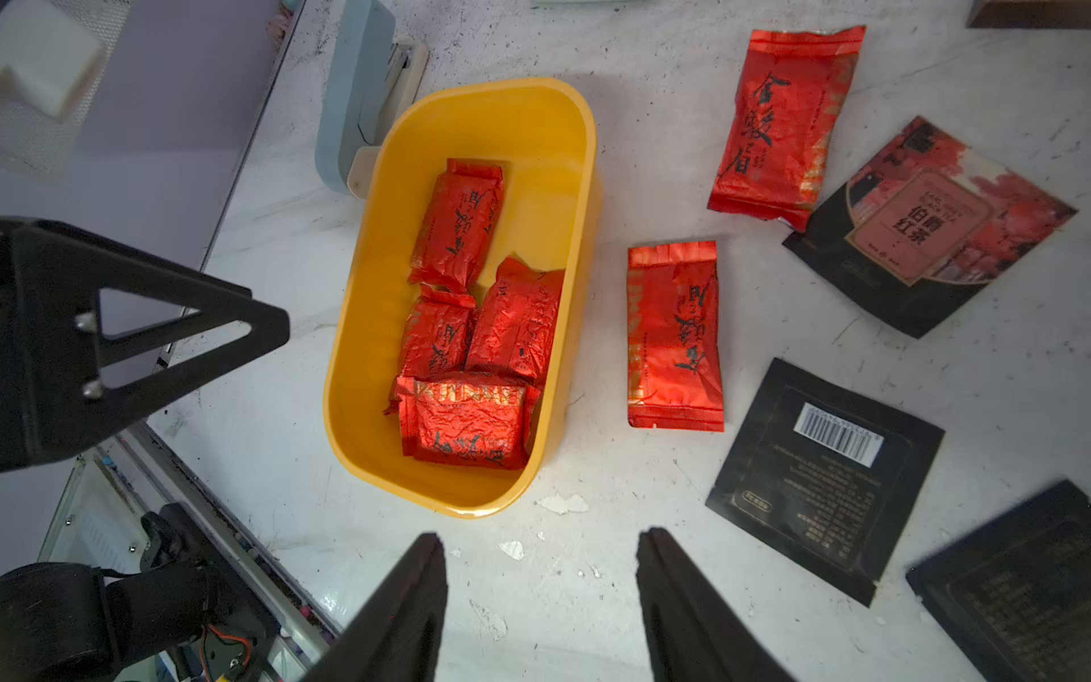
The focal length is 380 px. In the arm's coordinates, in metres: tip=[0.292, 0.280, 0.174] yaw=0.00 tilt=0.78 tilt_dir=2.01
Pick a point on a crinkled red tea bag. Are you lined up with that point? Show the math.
Crinkled red tea bag: pixel (467, 195)
Where the gripper would land if it went straight down: (639, 479)
Gap right in the picture ≈ -0.111 m
Gap up in the picture ≈ 0.187 m
Picture right, in the arm's axes = (cos(yaw), sin(yaw)) = (cos(0.00), sin(0.00)) = (1.000, 0.000)
Picture up, in the arm's axes = (-sin(yaw), cos(yaw)) = (0.000, 1.000)
Move = gap right * picture right + gap up * picture up = -0.111 * (1.000, 0.000) + 0.187 * (0.000, 1.000) = (-0.111, 0.187) m
Target = tip + move = (0.292, 0.280) + (-0.111, 0.187) = (0.181, 0.467) m
Distance to move = sqrt((-0.111)^2 + 0.187^2) = 0.217 m
Lined up (within 0.02 m)? 0.217 >= 0.02, so no
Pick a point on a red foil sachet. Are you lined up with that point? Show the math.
Red foil sachet: pixel (676, 385)
Where the gripper would land if it went straight down: (639, 479)
Gap right in the picture ≈ 0.027 m
Gap up in the picture ≈ 0.051 m
Picture right, in the arm's axes = (cos(yaw), sin(yaw)) = (cos(0.00), sin(0.00)) = (1.000, 0.000)
Picture up, in the arm's axes = (-sin(yaw), cos(yaw)) = (0.000, 1.000)
Move = gap right * picture right + gap up * picture up = 0.027 * (1.000, 0.000) + 0.051 * (0.000, 1.000) = (0.027, 0.051) m
Target = tip + move = (0.292, 0.280) + (0.027, 0.051) = (0.319, 0.331) m
Distance to move = sqrt(0.027^2 + 0.051^2) = 0.058 m
Lined up (within 0.02 m)? 0.058 >= 0.02, so no
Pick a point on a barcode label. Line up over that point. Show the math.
Barcode label: pixel (827, 429)
Where the gripper would land if it went straight down: (639, 479)
Gap right in the picture ≈ 0.100 m
Gap up in the picture ≈ 0.028 m
Picture right, in the arm's axes = (cos(yaw), sin(yaw)) = (cos(0.00), sin(0.00)) = (1.000, 0.000)
Picture up, in the arm's axes = (-sin(yaw), cos(yaw)) = (0.000, 1.000)
Move = gap right * picture right + gap up * picture up = 0.100 * (1.000, 0.000) + 0.028 * (0.000, 1.000) = (0.100, 0.028) m
Target = tip + move = (0.292, 0.280) + (0.100, 0.028) = (0.392, 0.308) m
Distance to move = sqrt(0.100^2 + 0.028^2) = 0.104 m
Lined up before the move (within 0.02 m)? 0.104 >= 0.02, so no
